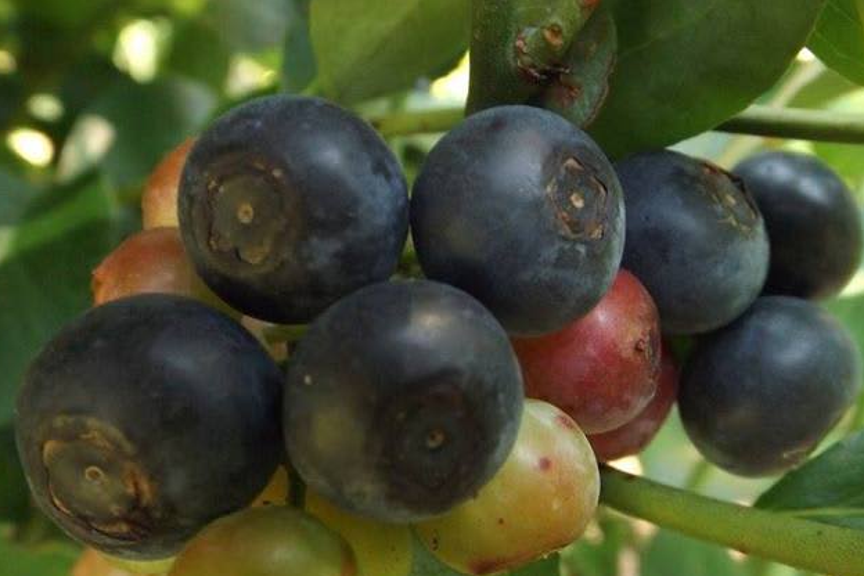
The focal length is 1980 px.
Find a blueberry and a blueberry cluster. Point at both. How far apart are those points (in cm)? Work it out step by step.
Blueberry: at (148, 424), depth ≈ 11.5 cm
Blueberry cluster: at (418, 366), depth ≈ 11.3 cm
Offset across the image ≈ 1.6 cm
Depth offset = 11.5 - 11.3 = 0.2 cm
Total distance = √(offset across the image² + depth offset²) = √(1.6² + 0.2²) = 1.6 cm
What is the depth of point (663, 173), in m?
0.138
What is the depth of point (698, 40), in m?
0.140
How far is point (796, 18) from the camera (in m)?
0.138
